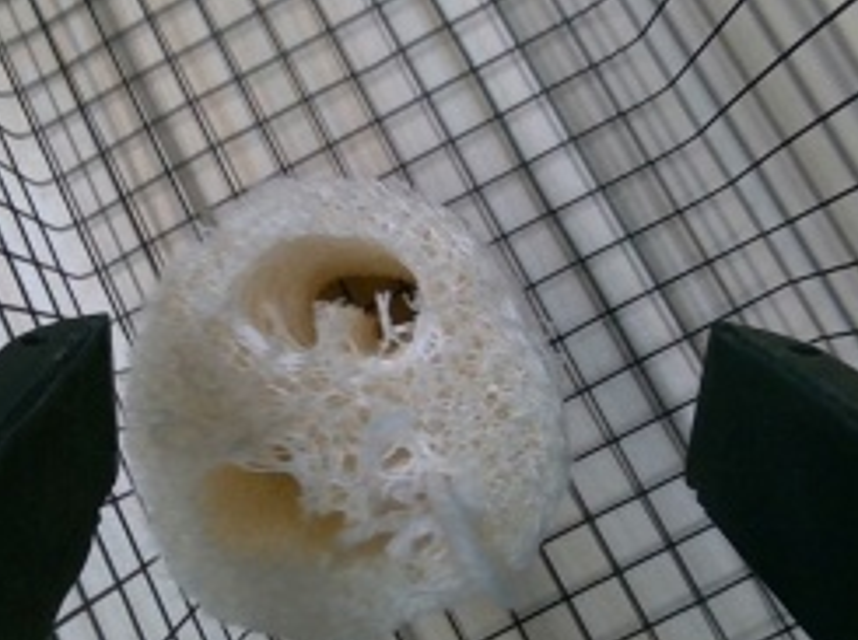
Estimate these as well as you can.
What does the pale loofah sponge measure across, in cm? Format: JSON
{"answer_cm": 5.1}
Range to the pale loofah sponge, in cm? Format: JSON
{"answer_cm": 9.7}
